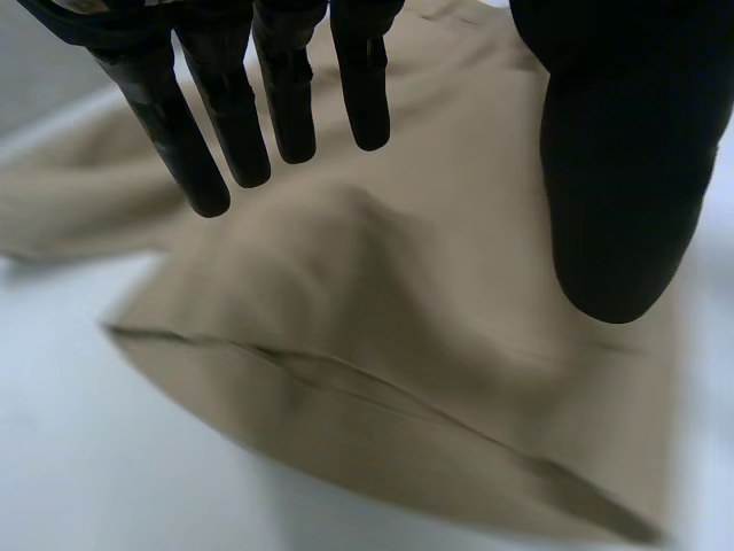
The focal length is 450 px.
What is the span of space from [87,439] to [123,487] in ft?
0.180

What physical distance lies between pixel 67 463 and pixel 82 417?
3.6 centimetres

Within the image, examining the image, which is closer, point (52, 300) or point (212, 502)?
point (212, 502)

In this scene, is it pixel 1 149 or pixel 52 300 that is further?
pixel 1 149

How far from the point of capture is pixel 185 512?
12.94 inches

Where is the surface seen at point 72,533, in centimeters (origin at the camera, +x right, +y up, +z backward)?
(-21.4, -18.4, -32.4)

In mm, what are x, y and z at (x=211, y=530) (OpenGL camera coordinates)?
(-112, -181, -321)

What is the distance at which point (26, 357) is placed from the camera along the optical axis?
1.335 ft

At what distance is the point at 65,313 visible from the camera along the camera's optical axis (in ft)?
1.411

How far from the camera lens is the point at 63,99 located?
65.3cm

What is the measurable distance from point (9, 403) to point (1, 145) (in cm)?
43.5

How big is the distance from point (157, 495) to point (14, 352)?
206 mm

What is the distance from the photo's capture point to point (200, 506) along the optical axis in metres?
0.330

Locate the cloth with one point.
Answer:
(377, 346)

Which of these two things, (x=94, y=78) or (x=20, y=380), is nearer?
(x=20, y=380)

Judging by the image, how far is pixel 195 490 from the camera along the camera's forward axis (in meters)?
0.337

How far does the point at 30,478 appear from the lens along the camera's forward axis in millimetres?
347

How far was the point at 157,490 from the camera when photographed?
0.338m
